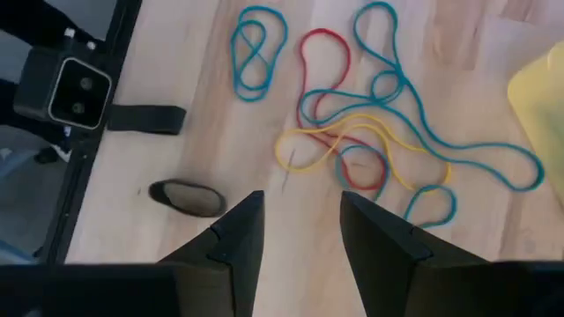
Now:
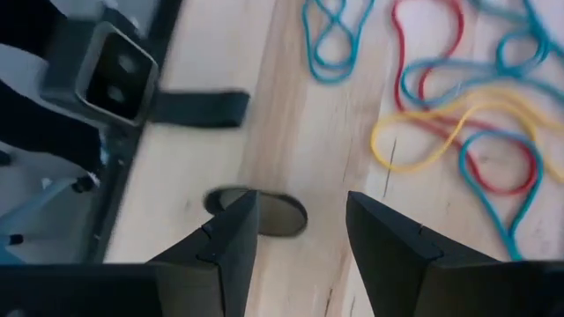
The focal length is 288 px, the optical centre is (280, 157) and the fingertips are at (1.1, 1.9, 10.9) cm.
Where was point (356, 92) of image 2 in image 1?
[269, 111]
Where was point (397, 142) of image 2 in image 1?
[295, 151]
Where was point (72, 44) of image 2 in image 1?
[40, 73]
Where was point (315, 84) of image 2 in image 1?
[239, 101]
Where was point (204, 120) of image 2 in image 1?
[150, 129]
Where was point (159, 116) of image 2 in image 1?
[115, 124]
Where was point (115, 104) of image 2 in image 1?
[78, 116]
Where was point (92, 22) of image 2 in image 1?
[55, 55]
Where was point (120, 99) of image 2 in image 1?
[82, 111]
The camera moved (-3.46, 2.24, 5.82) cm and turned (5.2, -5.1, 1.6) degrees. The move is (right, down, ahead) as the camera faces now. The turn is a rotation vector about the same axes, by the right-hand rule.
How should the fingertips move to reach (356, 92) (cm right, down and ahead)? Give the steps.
Match in image 1: (269, 111)
Lens distortion: small
Corrected for the turn = (269, 111) rotated by (-5.2, 5.1, -1.6) degrees = (294, 137)
Parallax in x = 294 - 356 = -62 px
Pixels from centre = 294 - 280 = 14 px
Depth = (focal length * move right - pixels from centre * move ahead) / parallax = (288 * (-3.46) - 14 * 5.82) / (-62) = (-996.48 - 81.48) / (-62) = -1077.96 / (-62) = 17.4 cm
Right of the camera = (x - centre x) * depth / focal length = (356 - 280) * 17.4 / 288 = 4.6 cm
Down from the camera = (y - centre y) * depth / focal length = (92 - 157) * 17.4 / 288 = -3.9 cm
From the fingertips = (right, down, depth) - fingertips = (4.6, -3.9, 17.4) - (1.1, 1.9, 10.9) = (3.5, -5.8, 6.5) cm
Between the fingers? no
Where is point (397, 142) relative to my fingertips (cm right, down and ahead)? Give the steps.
Match in image 1: (295, 151)
Lens distortion: small
Corrected for the turn = (295, 151) rotated by (-5.2, 5.1, -1.6) degrees = (321, 176)
Parallax in x = 321 - 397 = -76 px
Pixels from centre = 321 - 280 = 41 px
Depth = (focal length * move right - pixels from centre * move ahead) / parallax = (288 * (-3.46) - 41 * 5.82) / (-76) = (-996.48 - 238.62) / (-76) = -1235.1 / (-76) = 16.3 cm
Right of the camera = (x - centre x) * depth / focal length = (397 - 280) * 16.3 / 288 = 6.6 cm
Down from the camera = (y - centre y) * depth / focal length = (142 - 157) * 16.3 / 288 = -0.8 cm
From the fingertips = (right, down, depth) - fingertips = (6.6, -0.8, 16.3) - (1.1, 1.9, 10.9) = (5.5, -2.7, 5.4) cm
Between the fingers? no
